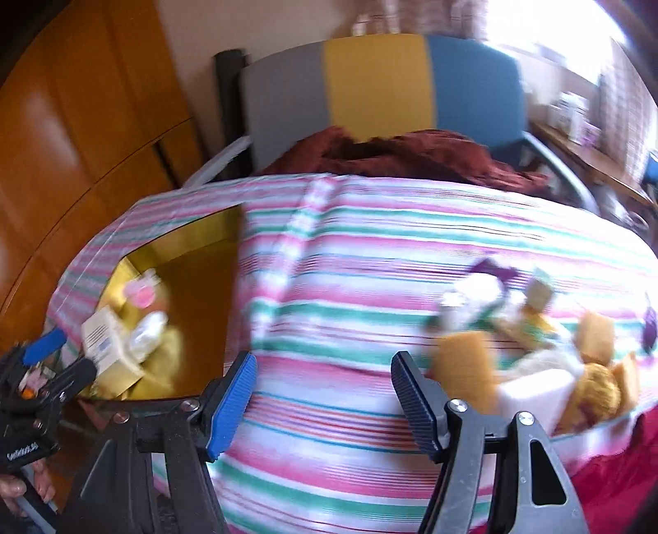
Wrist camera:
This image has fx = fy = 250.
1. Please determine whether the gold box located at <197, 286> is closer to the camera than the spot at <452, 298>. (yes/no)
no
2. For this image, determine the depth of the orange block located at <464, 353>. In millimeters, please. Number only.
159
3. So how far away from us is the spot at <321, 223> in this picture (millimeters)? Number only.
374
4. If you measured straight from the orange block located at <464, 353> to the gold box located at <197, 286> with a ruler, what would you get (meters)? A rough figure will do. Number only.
0.34
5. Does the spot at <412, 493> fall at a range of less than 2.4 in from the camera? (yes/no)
no
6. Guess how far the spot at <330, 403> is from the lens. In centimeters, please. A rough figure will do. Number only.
20
